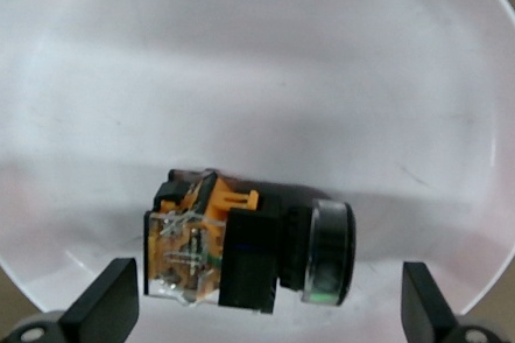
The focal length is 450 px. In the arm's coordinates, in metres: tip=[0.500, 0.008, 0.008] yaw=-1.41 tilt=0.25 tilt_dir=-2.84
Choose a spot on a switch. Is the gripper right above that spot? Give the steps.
Switch: pixel (242, 246)
Spot straight below the gripper: (273, 272)
Gap right in the image ~ -0.008 m
Gap up in the image ~ 0.024 m
Image right, in the arm's axes = (cos(yaw), sin(yaw)) = (cos(-1.41), sin(-1.41)) = (0.160, -0.987)
Image up, in the arm's axes = (-sin(yaw), cos(yaw)) = (0.987, 0.160)
Move = gap right * image right + gap up * image up = -0.008 * (0.160, -0.987) + 0.024 * (0.987, 0.160) = (0.022, 0.012) m
Goal = tip + move = (0.500, 0.008) + (0.022, 0.012) = (0.522, 0.020) m
Distance to move = sqrt(0.022**2 + 0.012**2) = 0.025 m
Lined up (within 0.02 m)? 0.025 >= 0.02, so no
